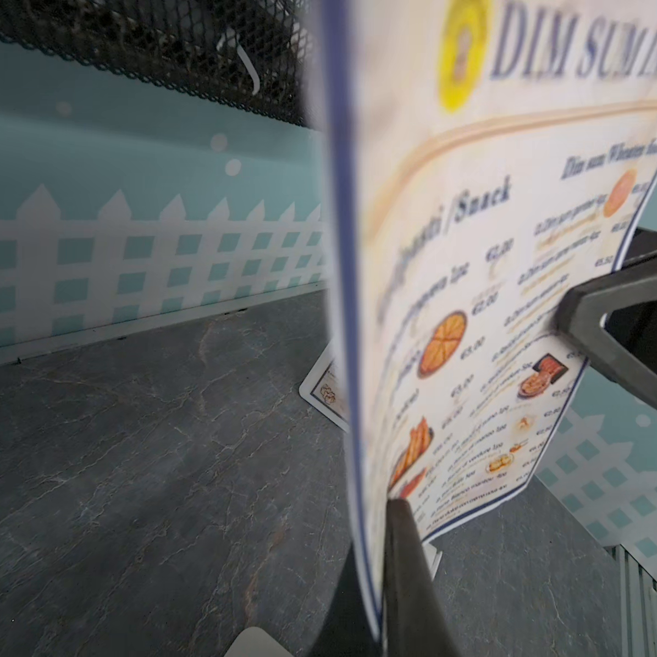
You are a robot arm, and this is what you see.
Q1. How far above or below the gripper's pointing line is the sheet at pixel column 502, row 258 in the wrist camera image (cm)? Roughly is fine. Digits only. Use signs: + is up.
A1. 6

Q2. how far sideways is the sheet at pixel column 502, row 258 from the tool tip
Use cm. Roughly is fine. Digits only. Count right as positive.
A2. 3

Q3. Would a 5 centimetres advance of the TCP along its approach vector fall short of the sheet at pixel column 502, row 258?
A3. No.

